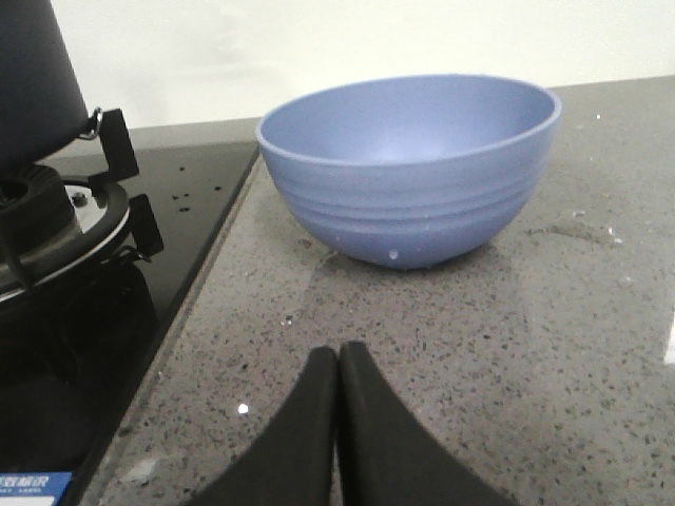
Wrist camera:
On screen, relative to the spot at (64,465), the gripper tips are higher.
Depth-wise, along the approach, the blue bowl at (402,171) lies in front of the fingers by 9.6 centimetres.
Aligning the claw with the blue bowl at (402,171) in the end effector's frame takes 2.4 centimetres to the right and 2.7 centimetres up.
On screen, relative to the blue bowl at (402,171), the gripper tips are lower.
